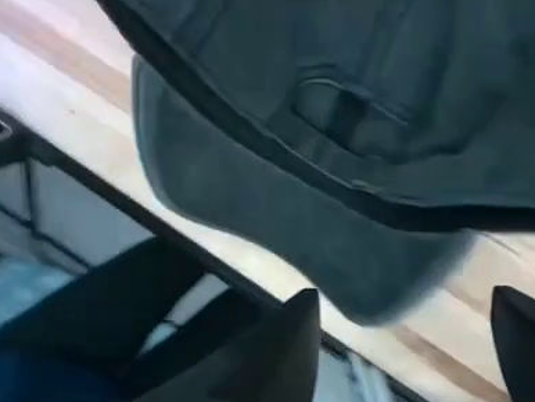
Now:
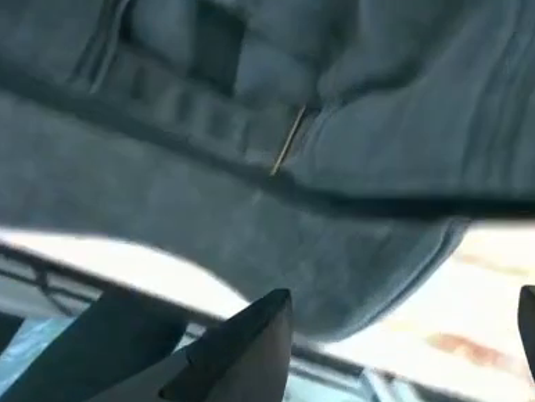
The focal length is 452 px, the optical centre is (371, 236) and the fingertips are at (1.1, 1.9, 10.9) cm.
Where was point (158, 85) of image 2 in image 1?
[306, 137]
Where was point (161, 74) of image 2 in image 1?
[310, 130]
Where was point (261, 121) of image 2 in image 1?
[365, 164]
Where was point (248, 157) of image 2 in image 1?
[354, 183]
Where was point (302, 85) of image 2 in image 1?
[395, 146]
